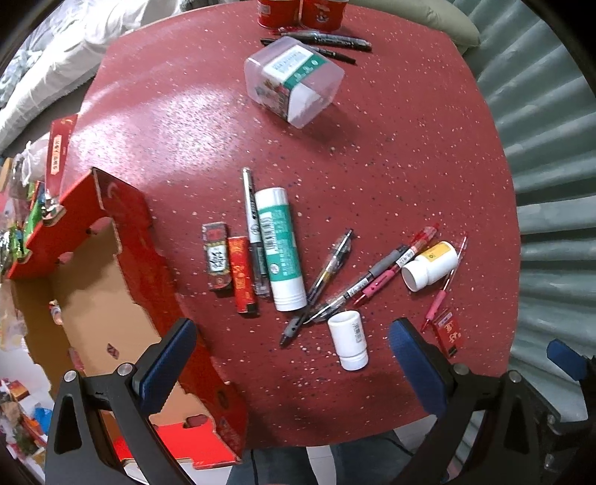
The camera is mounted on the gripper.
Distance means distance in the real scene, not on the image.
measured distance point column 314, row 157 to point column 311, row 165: 1.0 centimetres
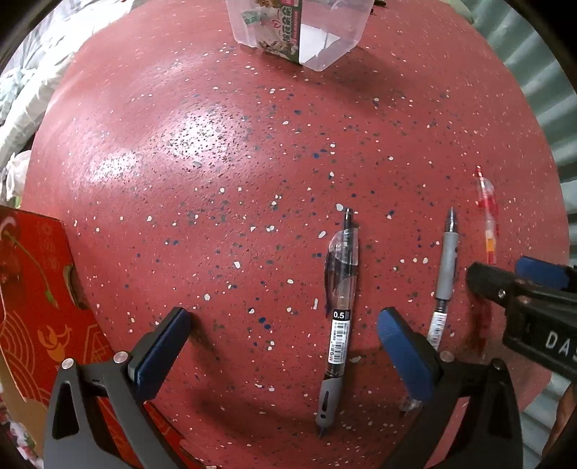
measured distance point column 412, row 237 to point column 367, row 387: 9.7 centimetres
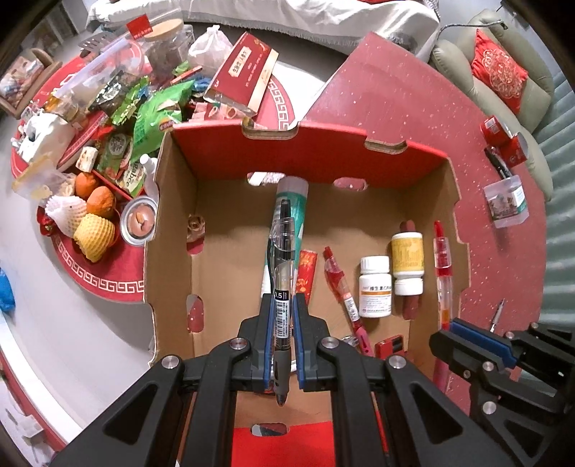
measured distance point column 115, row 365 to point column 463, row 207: 127.3 centimetres
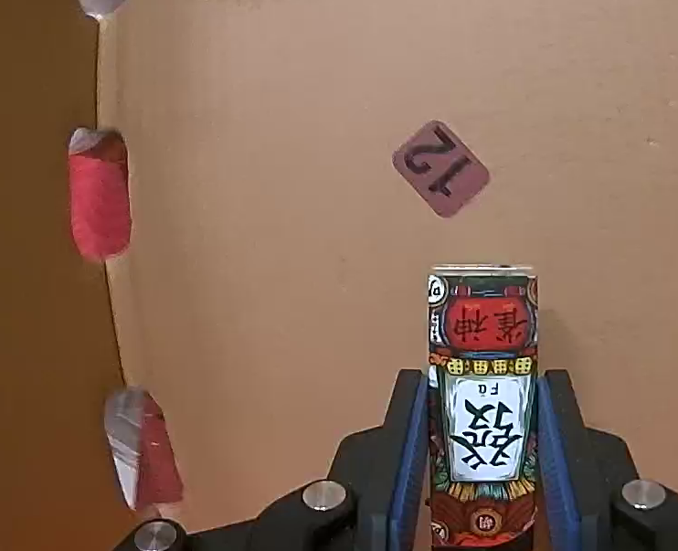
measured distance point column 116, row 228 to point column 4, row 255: 4.1 centimetres
